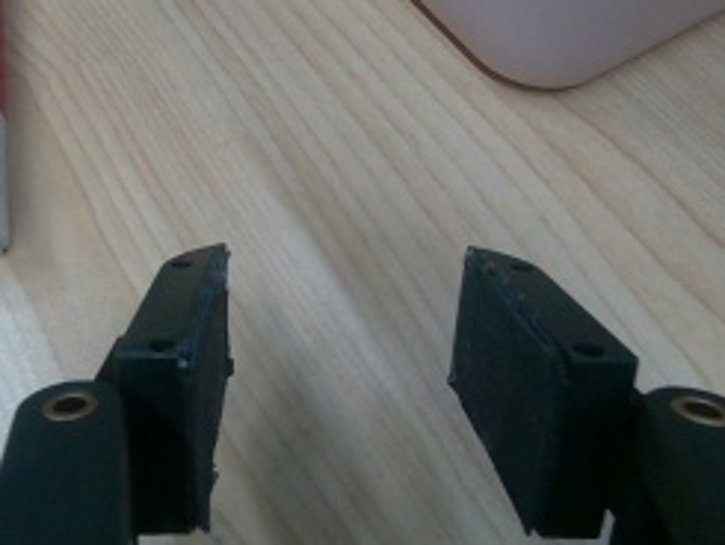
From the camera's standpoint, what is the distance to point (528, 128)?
0.165 meters

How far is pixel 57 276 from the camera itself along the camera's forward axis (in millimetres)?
129

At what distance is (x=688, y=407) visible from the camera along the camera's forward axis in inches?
2.94

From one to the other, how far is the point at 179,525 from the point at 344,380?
57 millimetres

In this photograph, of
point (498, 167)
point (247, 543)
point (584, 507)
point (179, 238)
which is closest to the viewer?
point (584, 507)

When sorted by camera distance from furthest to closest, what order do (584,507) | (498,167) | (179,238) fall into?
(498,167) > (179,238) > (584,507)

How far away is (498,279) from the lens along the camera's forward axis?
91 mm

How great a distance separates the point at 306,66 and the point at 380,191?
0.136 ft

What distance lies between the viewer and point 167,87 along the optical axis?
0.513 feet

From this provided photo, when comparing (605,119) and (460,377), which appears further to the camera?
(605,119)

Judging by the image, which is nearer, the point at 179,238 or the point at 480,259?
the point at 480,259

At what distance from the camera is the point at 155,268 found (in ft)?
0.440

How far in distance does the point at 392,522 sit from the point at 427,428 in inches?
0.76

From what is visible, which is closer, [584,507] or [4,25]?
[584,507]

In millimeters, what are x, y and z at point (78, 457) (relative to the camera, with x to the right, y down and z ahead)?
(-27, 18, 59)

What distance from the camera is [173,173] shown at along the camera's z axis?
0.477 feet

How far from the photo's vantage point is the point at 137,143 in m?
0.148

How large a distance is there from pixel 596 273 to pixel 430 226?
0.123 ft

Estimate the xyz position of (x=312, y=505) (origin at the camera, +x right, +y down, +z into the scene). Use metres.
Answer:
(-0.009, 0.042, 0.117)

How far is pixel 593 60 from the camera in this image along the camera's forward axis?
16.4cm

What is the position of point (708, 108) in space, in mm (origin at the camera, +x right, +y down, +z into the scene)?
(87, -42, 176)

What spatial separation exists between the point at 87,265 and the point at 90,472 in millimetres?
84
